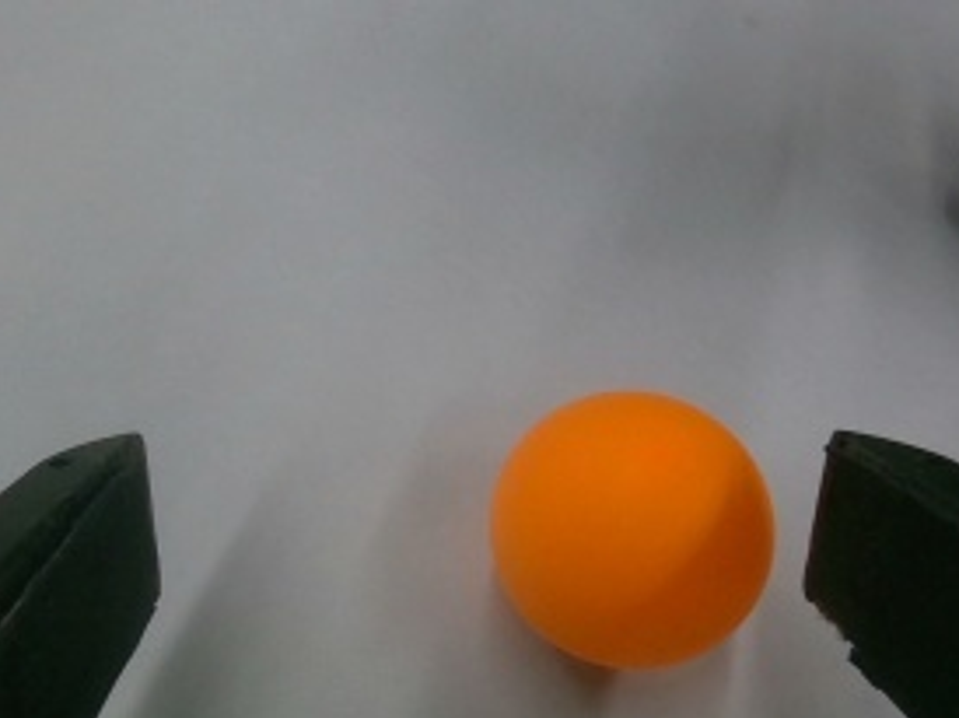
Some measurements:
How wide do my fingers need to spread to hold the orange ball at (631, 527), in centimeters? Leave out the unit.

3.8

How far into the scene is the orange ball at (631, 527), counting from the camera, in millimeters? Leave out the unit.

98

